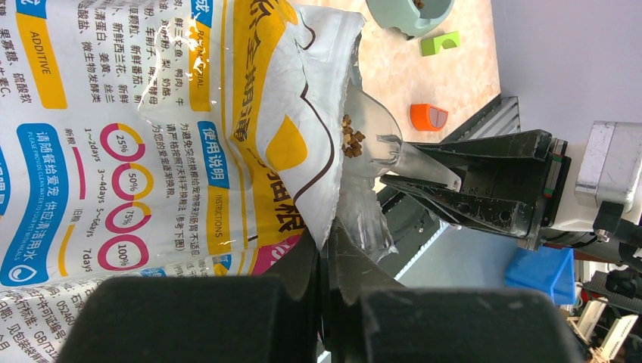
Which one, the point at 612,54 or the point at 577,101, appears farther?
the point at 577,101

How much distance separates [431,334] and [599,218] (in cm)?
19.3

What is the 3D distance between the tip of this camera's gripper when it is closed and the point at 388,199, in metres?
0.40

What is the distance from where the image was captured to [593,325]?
2.59 metres

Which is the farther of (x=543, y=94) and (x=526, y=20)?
(x=543, y=94)

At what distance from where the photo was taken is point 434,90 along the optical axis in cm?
57.0

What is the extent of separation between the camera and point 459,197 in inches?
9.99

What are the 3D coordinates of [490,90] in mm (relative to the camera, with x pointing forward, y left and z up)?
(697, -352, 196)

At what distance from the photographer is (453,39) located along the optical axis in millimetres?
546

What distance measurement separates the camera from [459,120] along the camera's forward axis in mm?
634

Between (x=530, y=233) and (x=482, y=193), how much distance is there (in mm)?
62

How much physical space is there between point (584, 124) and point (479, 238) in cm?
33.3

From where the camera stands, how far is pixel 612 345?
7.961ft

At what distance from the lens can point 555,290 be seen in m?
0.89

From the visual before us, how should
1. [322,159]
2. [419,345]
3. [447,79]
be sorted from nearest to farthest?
[419,345] → [322,159] → [447,79]

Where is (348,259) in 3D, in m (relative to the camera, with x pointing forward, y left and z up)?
(0.095, -0.006, -0.022)

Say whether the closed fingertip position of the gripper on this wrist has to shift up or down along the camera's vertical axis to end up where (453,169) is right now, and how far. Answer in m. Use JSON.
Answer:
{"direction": "up", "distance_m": 0.030}

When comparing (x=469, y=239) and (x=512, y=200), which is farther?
(x=469, y=239)

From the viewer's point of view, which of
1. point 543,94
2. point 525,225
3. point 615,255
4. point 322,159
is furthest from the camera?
point 543,94

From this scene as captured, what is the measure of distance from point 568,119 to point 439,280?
18.31 inches

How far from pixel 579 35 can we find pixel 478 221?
63.0 cm

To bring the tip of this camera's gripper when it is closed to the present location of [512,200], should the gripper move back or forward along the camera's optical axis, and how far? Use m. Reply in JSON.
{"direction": "forward", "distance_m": 0.069}

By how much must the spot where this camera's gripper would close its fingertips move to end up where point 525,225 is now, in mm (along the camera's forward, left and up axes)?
(65, -132, -10)

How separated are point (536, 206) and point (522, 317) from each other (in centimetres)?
21.9

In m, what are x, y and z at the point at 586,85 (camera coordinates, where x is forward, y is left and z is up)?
(0.663, -0.534, 0.198)

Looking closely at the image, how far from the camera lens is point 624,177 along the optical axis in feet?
0.52

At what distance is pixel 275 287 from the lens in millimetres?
34
